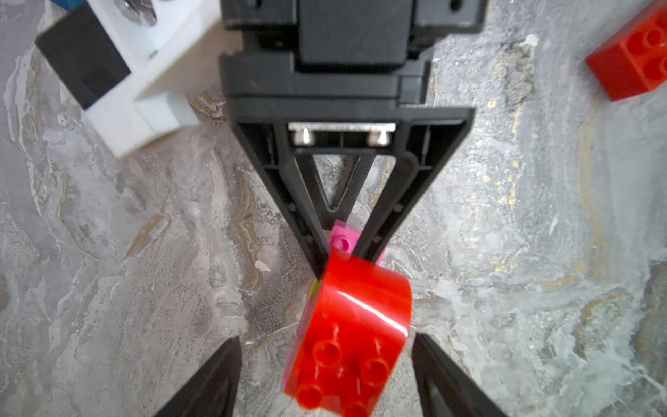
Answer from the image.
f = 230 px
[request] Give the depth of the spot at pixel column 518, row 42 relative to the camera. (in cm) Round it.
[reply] Approx. 15 centimeters
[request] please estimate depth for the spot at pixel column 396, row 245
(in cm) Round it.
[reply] Approx. 17 centimeters
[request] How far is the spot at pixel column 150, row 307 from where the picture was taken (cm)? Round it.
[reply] Approx. 19 centimeters
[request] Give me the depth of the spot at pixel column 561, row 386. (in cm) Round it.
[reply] Approx. 17 centimeters
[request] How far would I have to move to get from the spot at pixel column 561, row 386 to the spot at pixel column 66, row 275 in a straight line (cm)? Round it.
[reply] Approx. 40 centimeters
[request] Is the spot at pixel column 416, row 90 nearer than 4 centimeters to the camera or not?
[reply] No
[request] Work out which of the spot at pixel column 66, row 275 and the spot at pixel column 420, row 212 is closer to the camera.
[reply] The spot at pixel column 420, row 212
